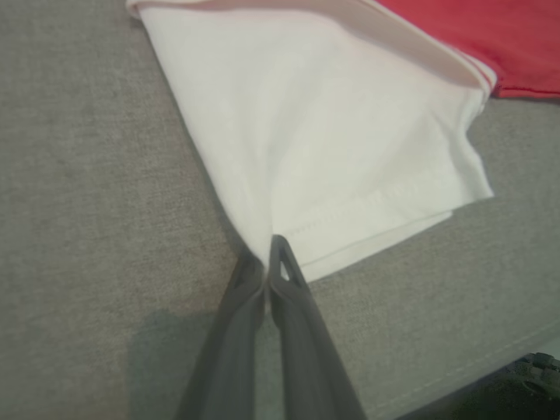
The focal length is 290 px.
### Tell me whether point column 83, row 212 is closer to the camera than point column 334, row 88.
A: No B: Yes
B

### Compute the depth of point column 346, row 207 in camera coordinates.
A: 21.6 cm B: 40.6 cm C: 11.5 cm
C

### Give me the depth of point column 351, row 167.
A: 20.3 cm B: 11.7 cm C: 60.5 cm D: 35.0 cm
B

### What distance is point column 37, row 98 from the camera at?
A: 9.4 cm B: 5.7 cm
A

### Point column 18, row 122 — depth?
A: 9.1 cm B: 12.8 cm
A

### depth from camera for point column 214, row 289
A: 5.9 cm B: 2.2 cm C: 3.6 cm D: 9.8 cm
D

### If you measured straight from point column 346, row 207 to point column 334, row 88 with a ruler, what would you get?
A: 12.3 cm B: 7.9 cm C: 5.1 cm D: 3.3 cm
C

